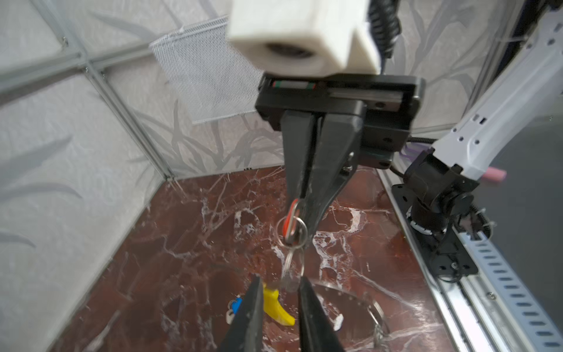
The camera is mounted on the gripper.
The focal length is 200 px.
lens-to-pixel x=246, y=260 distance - 42.8cm.
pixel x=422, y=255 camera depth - 35.9cm.
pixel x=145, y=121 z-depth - 64.8cm.
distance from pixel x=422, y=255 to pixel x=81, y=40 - 91.0cm.
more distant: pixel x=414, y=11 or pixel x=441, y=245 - Pixel x=414, y=11.
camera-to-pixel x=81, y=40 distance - 50.6cm.
